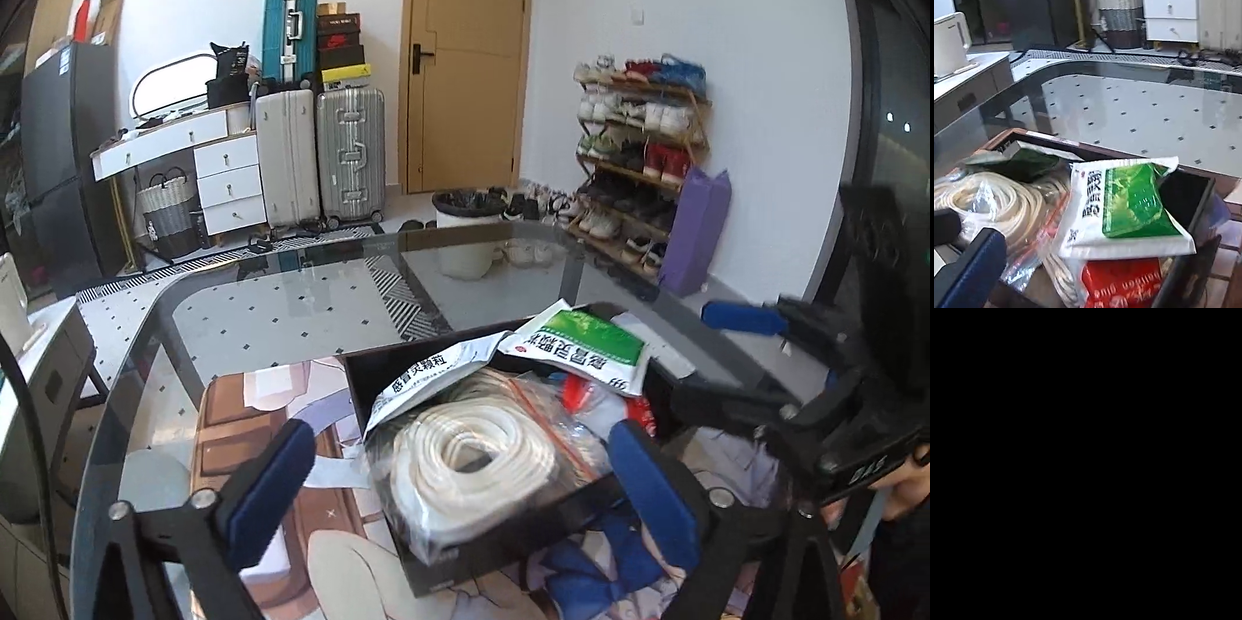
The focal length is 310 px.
Input: Estimate the distance between the camera and the black box at column 1172, row 302.
A: 14 cm
B: 47 cm
C: 7 cm
D: 25 cm
Output: A
Input: Quick one: depth of the red packet at column 1119, row 289?
A: 15 cm
B: 28 cm
Output: A
Input: does the white kettle at column 946, row 45 exceed 50 cm in distance from the camera
A: No
B: Yes
Output: B
